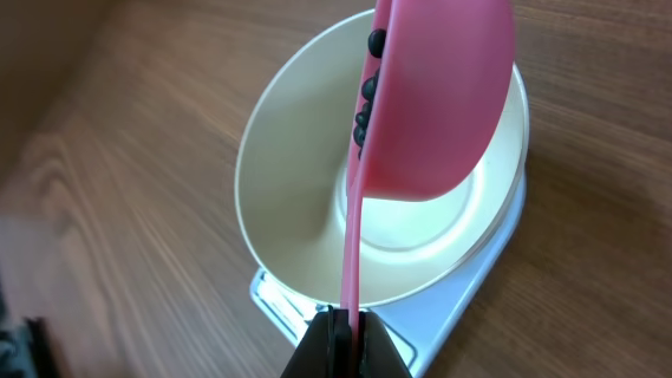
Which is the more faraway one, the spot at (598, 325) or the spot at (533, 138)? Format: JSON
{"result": "spot at (533, 138)"}
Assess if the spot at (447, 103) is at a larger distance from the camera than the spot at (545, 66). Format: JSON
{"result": false}
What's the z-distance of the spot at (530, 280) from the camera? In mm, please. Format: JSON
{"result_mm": 228}
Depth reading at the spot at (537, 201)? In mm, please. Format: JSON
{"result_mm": 239}
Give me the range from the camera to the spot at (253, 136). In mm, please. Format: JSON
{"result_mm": 249}
